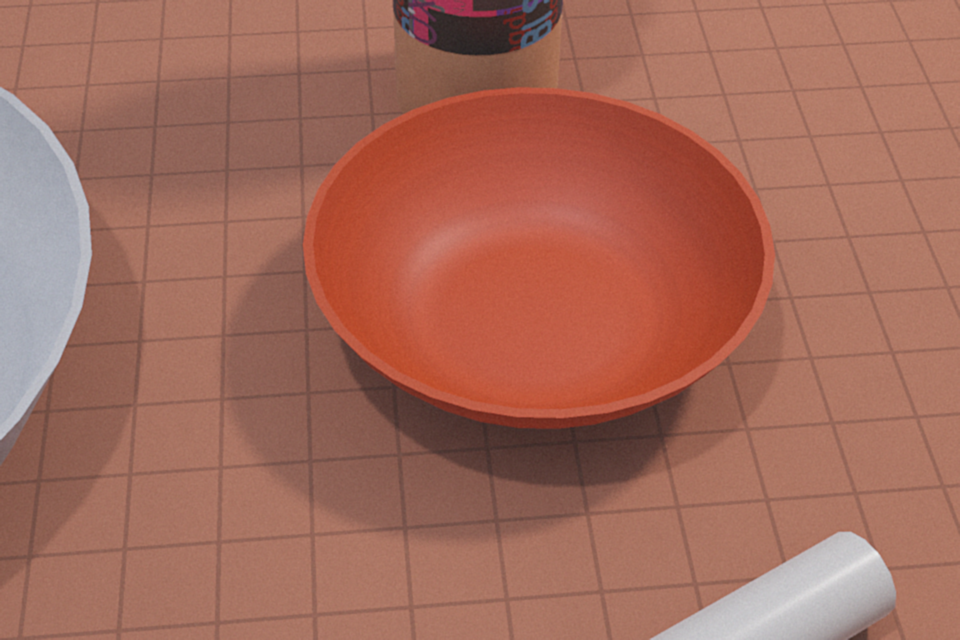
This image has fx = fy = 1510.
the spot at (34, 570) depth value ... 41.8 cm
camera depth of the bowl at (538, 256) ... 49.8 cm
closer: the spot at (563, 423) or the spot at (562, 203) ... The spot at (563, 423)
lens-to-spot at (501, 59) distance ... 51.5 cm
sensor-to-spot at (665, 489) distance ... 43.9 cm
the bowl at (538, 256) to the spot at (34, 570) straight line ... 18.7 cm
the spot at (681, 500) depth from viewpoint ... 43.7 cm
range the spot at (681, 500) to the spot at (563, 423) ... 4.8 cm
